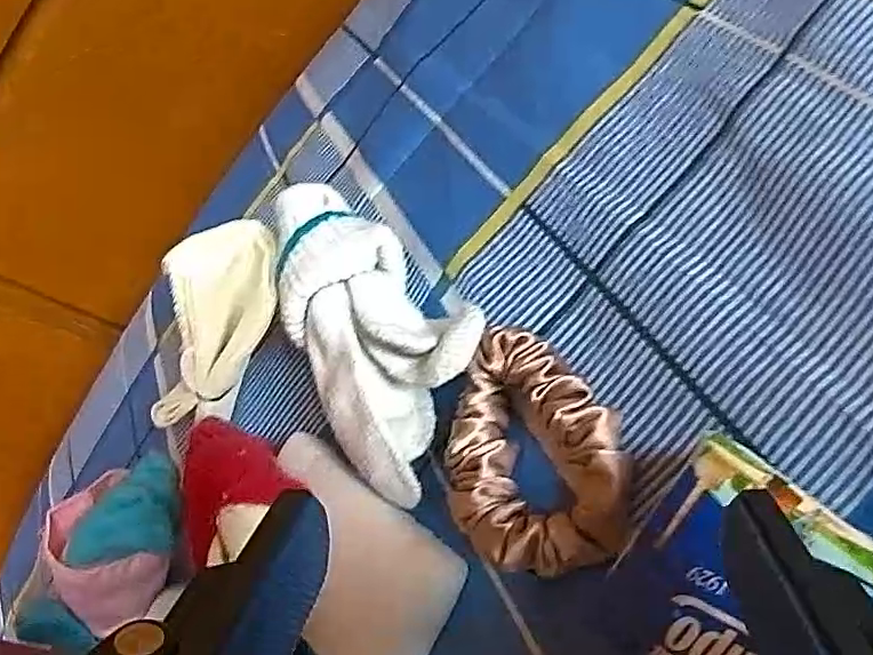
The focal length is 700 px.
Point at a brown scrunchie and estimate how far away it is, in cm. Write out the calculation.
Location: (579, 436)
Opposite edges: (532, 571), (541, 339)
Apparent size = √((541 − 532)² + (571 − 339)²) = 232 px
Real size ≈ 6.3 cm
Distance from the camera = focal length × real size / apparent size = 700 × 6.3 / 232 = 19.0 cm
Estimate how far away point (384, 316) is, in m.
0.217
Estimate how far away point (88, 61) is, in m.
0.336
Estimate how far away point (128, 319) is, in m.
0.445
